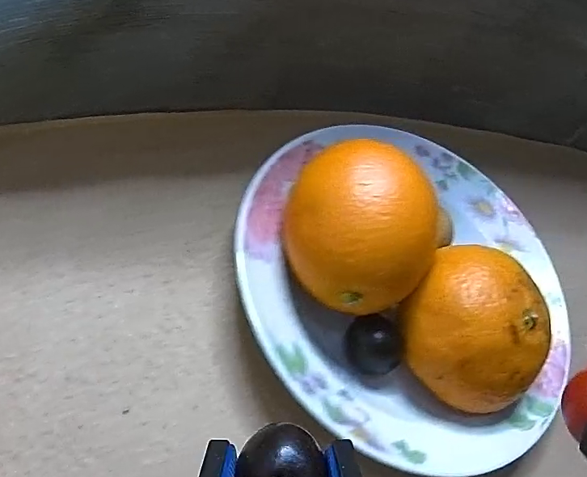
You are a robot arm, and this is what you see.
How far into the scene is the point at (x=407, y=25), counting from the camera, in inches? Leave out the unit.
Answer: 9.1
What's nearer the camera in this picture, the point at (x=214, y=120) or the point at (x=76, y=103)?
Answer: point at (x=76, y=103)
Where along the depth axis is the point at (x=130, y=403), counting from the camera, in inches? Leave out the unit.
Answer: 6.9
